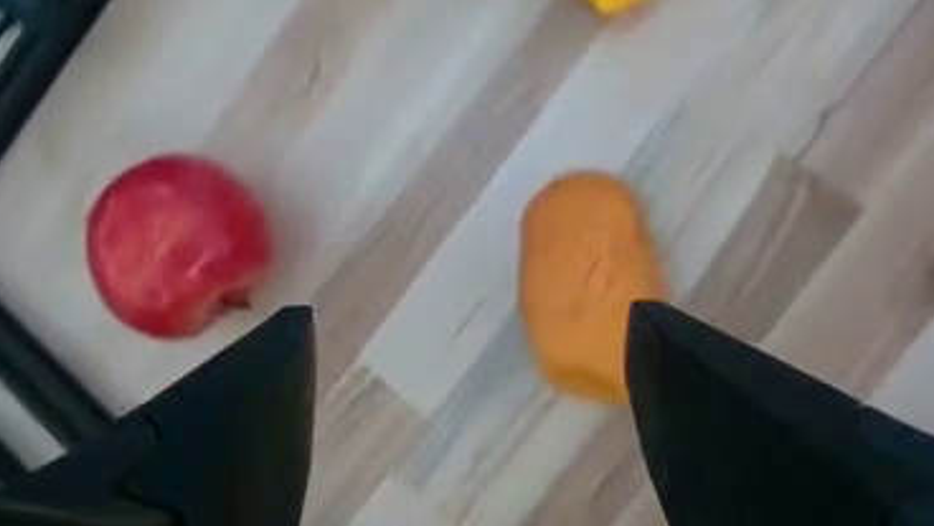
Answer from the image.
**the orange how wide
I need it in cm. No need to be exact.**
5 centimeters.

**the red apple how wide
I need it in cm. No need to be exact.**
8 centimeters.

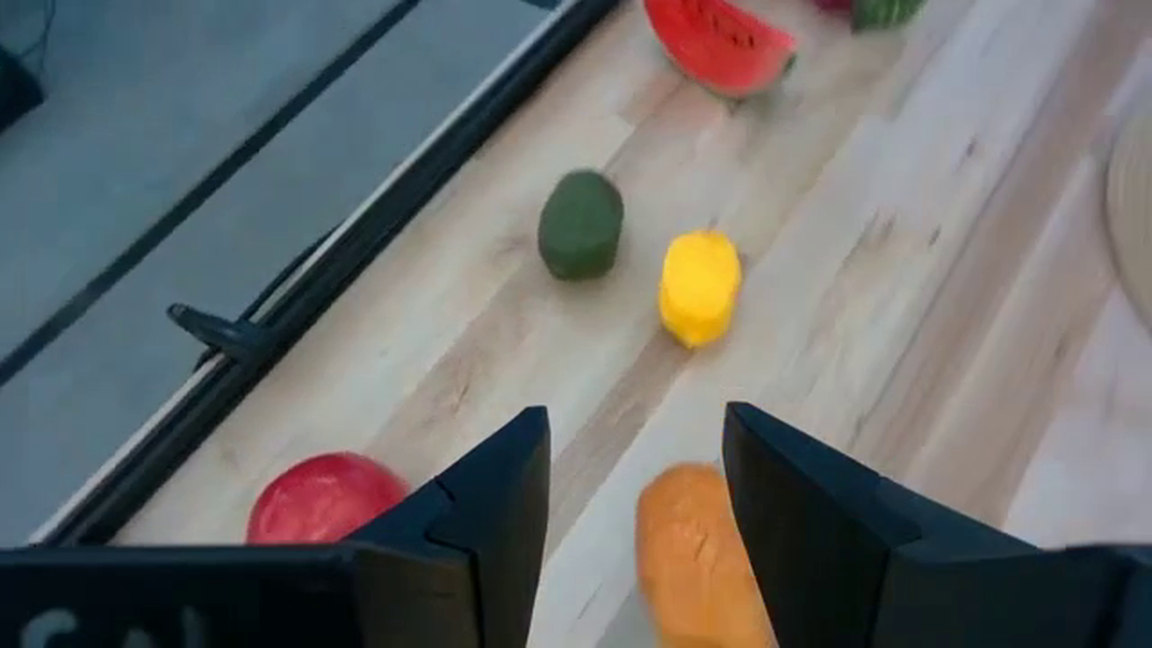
**the lemon how wide
I need it in cm. No need to be exact.**
4 centimeters.

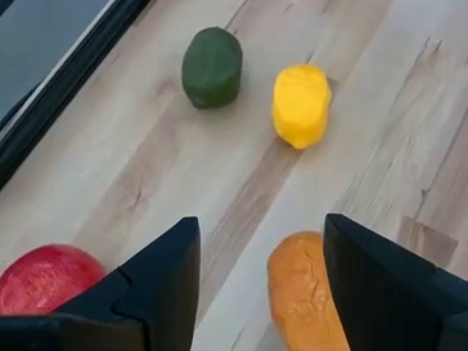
**the avocado how wide
I need it in cm. No need to be exact.**
5 centimeters.

